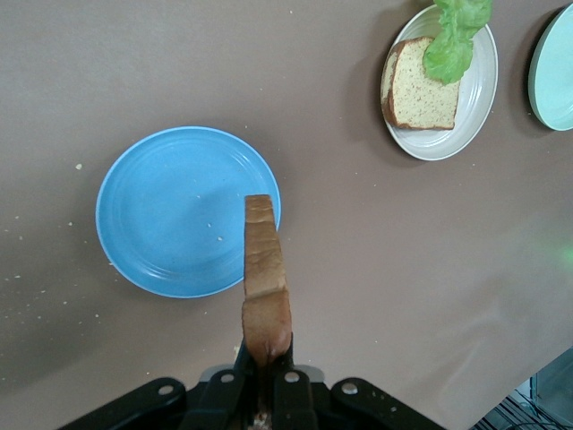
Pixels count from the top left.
How far does the camera sit from the slice @ x=263, y=268 in m?
Answer: 0.152
How far does the camera sit from the spot at pixel x=165, y=398 in m?
Answer: 0.105
How far does the camera sit from the spot at pixel x=406, y=266 in m?
Answer: 0.575
How far does the camera sit from the spot at pixel x=220, y=247 in m?
Answer: 0.429
How far does the camera sit from the spot at pixel x=47, y=410 in m?
Answer: 0.412
How far does the camera sit from the spot at pixel x=199, y=376 in m?
Answer: 0.482
Find out if the spot at pixel x=222, y=372 is farther than 0.05 meters from the camera
Write 1 for yes and 0 for no.
Answer: 1
